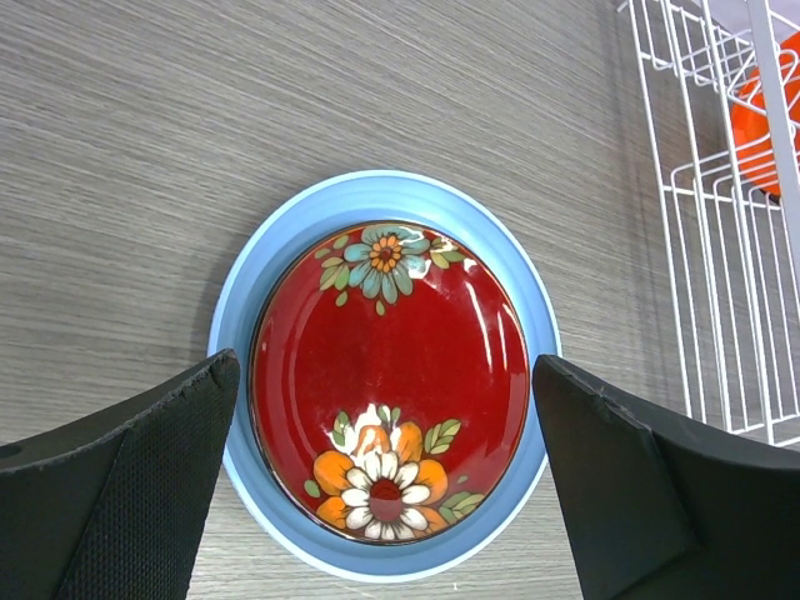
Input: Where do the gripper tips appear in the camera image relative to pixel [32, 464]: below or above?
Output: Above.
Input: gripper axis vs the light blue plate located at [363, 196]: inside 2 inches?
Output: Yes.
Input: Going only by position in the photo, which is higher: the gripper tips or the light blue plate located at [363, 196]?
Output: The light blue plate located at [363, 196].
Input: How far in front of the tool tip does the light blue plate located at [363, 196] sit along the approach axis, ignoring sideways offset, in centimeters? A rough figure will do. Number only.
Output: 12
